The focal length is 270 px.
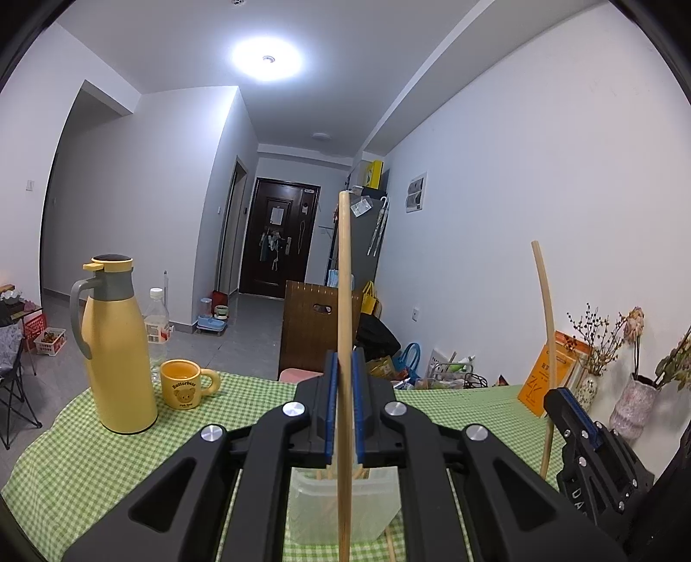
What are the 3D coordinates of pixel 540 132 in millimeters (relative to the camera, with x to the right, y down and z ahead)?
(936, -759, 820)

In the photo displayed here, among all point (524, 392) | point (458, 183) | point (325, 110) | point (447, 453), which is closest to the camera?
point (447, 453)

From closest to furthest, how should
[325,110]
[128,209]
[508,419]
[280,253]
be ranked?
[508,419] < [128,209] < [325,110] < [280,253]

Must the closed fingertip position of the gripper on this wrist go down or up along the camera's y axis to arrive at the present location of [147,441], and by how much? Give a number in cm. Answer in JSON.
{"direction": "down", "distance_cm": 23.7}

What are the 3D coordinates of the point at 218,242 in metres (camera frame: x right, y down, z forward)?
(-1.593, -0.632, 3.095)

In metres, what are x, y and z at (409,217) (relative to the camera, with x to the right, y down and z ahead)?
(0.632, -0.707, 2.402)

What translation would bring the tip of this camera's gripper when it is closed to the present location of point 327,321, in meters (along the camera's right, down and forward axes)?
(-0.080, 0.114, 1.204)

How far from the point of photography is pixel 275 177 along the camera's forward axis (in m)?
4.375

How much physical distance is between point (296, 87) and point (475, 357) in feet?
9.512

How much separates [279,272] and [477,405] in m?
4.360

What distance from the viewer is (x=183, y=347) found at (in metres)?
2.130

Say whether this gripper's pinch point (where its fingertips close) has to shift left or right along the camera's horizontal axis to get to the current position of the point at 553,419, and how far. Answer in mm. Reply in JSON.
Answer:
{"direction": "right", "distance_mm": 151}

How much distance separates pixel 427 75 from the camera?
145.1cm

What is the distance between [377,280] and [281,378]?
6.854ft

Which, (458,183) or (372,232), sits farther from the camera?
(372,232)

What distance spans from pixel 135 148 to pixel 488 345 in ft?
12.078

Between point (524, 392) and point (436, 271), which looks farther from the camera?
point (436, 271)

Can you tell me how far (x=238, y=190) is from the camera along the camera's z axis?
3612 millimetres

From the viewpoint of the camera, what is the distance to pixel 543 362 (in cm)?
68.9

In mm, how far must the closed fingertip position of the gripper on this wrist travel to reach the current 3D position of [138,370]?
431

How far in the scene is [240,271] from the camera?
14.986ft

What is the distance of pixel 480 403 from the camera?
27.60 inches

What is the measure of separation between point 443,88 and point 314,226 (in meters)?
3.407

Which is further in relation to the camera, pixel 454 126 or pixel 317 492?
pixel 454 126

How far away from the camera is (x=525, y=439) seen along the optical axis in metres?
0.502

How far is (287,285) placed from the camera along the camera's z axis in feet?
4.326

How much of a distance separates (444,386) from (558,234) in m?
0.835
